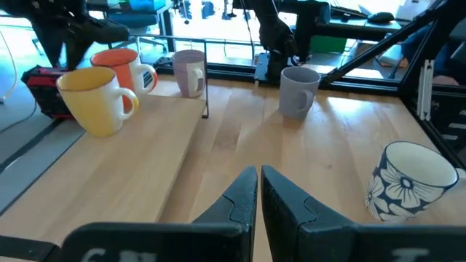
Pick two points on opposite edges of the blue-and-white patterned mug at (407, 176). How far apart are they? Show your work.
True size ≈ 12.3 cm
Opposite edges: (367, 208), (436, 153)
Apparent size = √((436 − 367)² + (208 − 153)²) = 88 px
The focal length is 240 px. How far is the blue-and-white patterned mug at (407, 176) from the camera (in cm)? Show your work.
Distance from the camera = focal length × true size ÷ apparent size = 240 × 12.3 ÷ 88 = 33.5 cm
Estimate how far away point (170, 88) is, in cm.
66.5
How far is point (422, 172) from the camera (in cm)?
31.9
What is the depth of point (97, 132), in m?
0.416
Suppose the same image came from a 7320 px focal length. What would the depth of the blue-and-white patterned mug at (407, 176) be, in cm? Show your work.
Distance from the camera = focal length × true size ÷ apparent size = 7320 × 12.3 ÷ 88 = 1023.1 cm
